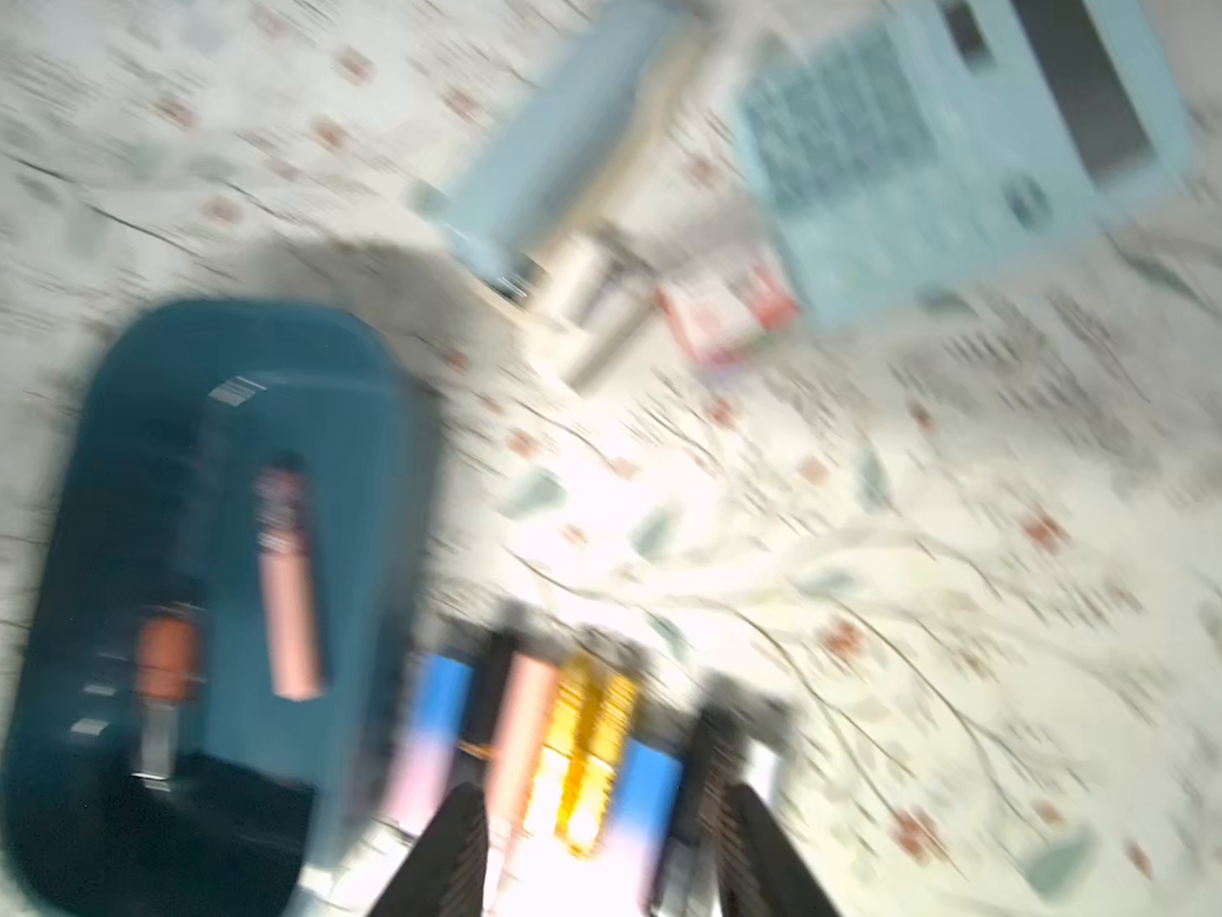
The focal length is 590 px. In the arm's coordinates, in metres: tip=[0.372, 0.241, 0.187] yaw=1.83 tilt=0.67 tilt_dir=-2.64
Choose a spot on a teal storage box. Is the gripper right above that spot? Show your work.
Teal storage box: at (163, 479)
Spot straight below the gripper: (684, 683)
Offset right in the picture ~ -0.253 m
Offset up in the picture ~ 0.086 m
Picture right, in the arm's axes = (cos(yaw), sin(yaw)) = (cos(1.83), sin(1.83)) = (-0.256, 0.967)
Picture up, in the arm's axes = (-sin(yaw), cos(yaw)) = (-0.967, -0.256)
Move = offset right * picture right + offset up * picture up = -0.253 * (-0.256, 0.967) + 0.086 * (-0.967, -0.256) = (-0.018, -0.267) m
New position = tip + move = (0.372, 0.241) + (-0.018, -0.267) = (0.354, -0.026) m
Length of the move = sqrt((-0.018)**2 + (-0.267)**2) = 0.268 m
Lined up (within 0.02 m)? 0.268 >= 0.02, so no
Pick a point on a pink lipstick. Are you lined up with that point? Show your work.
Pink lipstick: at (290, 589)
Spot straight below the gripper: (684, 683)
Offset right in the picture ~ -0.189 m
Offset up in the picture ~ 0.037 m
Picture right, in the arm's axes = (cos(yaw), sin(yaw)) = (cos(1.83), sin(1.83)) = (-0.256, 0.967)
Picture up, in the arm's axes = (-sin(yaw), cos(yaw)) = (-0.967, -0.256)
Move = offset right * picture right + offset up * picture up = -0.189 * (-0.256, 0.967) + 0.037 * (-0.967, -0.256) = (0.013, -0.192) m
New position = tip + move = (0.372, 0.241) + (0.013, -0.192) = (0.385, 0.049) m
Length of the move = sqrt(0.013**2 + (-0.192)**2) = 0.192 m
Lined up (within 0.02 m)? 0.192 >= 0.02, so no
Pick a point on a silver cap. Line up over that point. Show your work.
Silver cap: at (159, 740)
Spot straight below the gripper: (684, 683)
Offset right in the picture ~ -0.251 m
Offset up in the picture ~ -0.032 m
Picture right, in the arm's axes = (cos(yaw), sin(yaw)) = (cos(1.83), sin(1.83)) = (-0.256, 0.967)
Picture up, in the arm's axes = (-sin(yaw), cos(yaw)) = (-0.967, -0.256)
Move = offset right * picture right + offset up * picture up = -0.251 * (-0.256, 0.967) + (-0.032) * (-0.967, -0.256) = (0.095, -0.235) m
New position = tip + move = (0.372, 0.241) + (0.095, -0.235) = (0.467, 0.006) m
Length of the move = sqrt(0.095**2 + (-0.235)**2) = 0.253 m
Lined up to begin with (within 0.02 m)? 0.253 >= 0.02, so no
